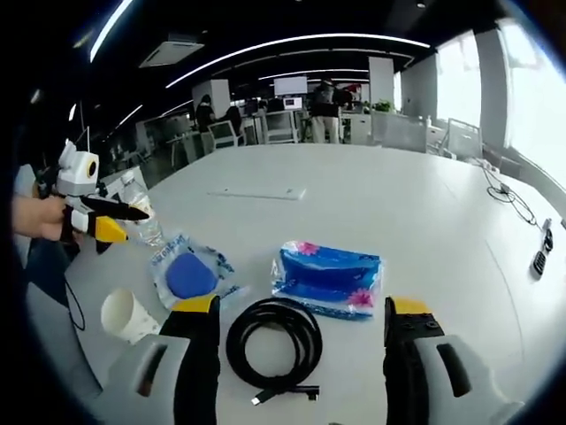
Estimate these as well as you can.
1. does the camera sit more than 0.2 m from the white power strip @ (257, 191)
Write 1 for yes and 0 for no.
1
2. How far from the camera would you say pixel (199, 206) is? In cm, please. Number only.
45.8
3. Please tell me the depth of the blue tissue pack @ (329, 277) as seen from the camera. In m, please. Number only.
0.223
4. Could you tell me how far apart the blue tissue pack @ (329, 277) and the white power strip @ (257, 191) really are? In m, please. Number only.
0.338
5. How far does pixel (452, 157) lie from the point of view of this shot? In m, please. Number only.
1.080
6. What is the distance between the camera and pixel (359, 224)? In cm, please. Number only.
34.2
